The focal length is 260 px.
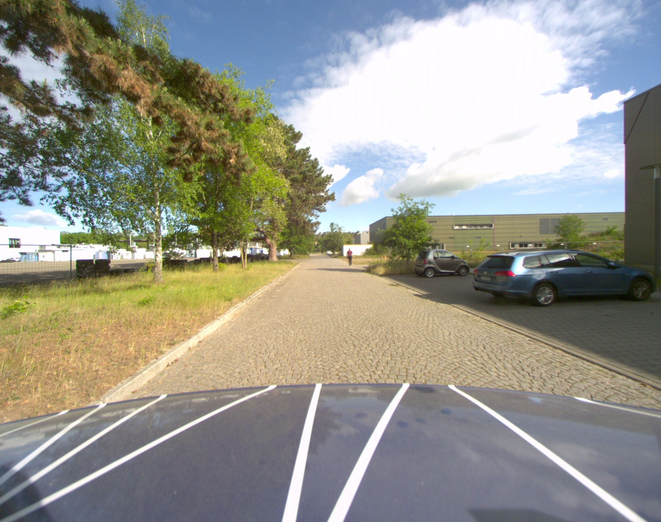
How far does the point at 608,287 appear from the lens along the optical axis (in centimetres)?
712

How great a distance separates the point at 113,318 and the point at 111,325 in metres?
0.23

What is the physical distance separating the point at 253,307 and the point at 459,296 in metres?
7.32

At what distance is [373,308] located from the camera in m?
7.50

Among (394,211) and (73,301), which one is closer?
(73,301)

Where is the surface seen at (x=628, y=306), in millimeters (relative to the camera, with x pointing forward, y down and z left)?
(7329, 1206, -7962)

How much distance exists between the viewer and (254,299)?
29.2ft

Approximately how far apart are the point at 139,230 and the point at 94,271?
447cm

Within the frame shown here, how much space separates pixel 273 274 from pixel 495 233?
241 feet

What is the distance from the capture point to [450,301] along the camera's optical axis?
347 inches

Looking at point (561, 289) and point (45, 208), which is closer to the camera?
point (561, 289)

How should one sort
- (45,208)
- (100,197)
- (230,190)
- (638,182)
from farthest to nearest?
(638,182), (100,197), (45,208), (230,190)

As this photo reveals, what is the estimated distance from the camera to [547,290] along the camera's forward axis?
275 inches

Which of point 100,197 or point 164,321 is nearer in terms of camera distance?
point 164,321

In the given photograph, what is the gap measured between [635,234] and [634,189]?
2711 millimetres

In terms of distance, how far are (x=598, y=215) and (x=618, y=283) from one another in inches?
3649

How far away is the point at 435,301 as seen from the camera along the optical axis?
8909 millimetres

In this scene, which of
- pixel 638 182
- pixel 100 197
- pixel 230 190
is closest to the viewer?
pixel 230 190

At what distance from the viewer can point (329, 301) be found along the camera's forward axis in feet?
28.1

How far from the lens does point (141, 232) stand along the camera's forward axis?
1124 centimetres

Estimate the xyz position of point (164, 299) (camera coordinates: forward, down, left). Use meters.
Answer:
(6.43, 0.98, 4.26)

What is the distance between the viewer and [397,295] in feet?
31.7

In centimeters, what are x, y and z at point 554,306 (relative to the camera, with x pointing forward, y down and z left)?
(746, 126, -615)
